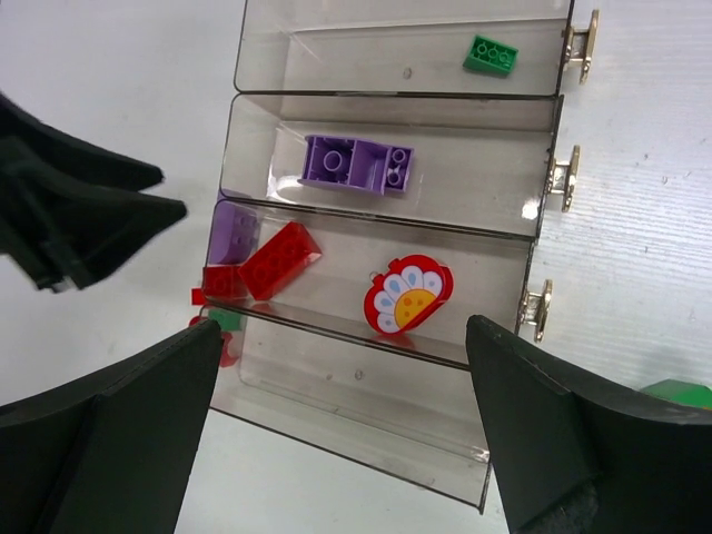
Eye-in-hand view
### Taking horizontal pixel position as a number rising toward the right, does the dark green brick at pixel (x=490, y=53) score higher than the purple brick at pixel (x=356, y=164)?
yes

### Which direction, right or left, should a viewer glance to move from the dark green brick at pixel (x=490, y=53) over to the red brick at pixel (x=280, y=259) in this picture?
left

### In a Cartesian frame with y pointing up over the image, would subtracting the y of the dark green brick at pixel (x=490, y=53) from the y of the purple brick at pixel (x=356, y=164) give a positive or negative number?
negative

### If the image is read out row by row starting from the top, is the dark green brick at pixel (x=490, y=53) reached before the purple brick at pixel (x=356, y=164)?
yes

